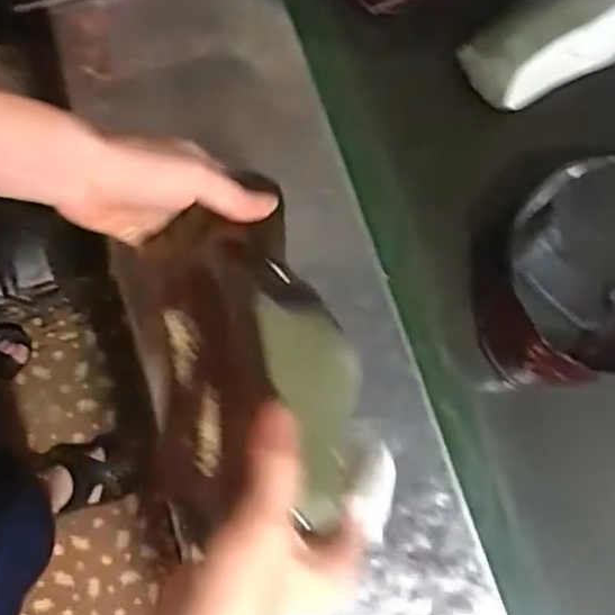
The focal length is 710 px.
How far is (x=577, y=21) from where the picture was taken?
679 mm

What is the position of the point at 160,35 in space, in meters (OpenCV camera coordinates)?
(-0.144, -0.263, 0.665)

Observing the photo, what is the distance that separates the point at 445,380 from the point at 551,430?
46.1 centimetres

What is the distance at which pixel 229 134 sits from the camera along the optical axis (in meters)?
0.659

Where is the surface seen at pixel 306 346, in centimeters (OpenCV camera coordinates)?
(-0.3, 2.2, 41.5)

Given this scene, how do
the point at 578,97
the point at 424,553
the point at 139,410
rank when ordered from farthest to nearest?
1. the point at 139,410
2. the point at 578,97
3. the point at 424,553

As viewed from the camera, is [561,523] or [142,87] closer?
[142,87]

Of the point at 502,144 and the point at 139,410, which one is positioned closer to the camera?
the point at 502,144

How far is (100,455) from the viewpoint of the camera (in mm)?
1286

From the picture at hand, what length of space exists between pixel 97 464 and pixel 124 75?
2.792ft

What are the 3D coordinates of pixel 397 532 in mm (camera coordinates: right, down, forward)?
(69, 180, 586)

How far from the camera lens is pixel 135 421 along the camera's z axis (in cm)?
136.5

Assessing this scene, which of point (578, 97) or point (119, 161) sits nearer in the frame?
point (119, 161)

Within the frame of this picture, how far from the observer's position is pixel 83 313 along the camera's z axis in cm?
149.5

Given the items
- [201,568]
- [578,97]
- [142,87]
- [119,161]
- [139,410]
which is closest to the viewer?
[201,568]

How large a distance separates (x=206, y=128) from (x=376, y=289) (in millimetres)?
222

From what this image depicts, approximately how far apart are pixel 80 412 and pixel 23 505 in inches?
7.91

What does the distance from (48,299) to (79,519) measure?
0.441 meters

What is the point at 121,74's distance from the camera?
659mm

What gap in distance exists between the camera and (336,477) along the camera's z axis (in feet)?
1.305

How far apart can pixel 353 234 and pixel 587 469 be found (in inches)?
23.38

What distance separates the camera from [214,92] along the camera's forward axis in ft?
2.181

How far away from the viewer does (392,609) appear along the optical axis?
583 millimetres
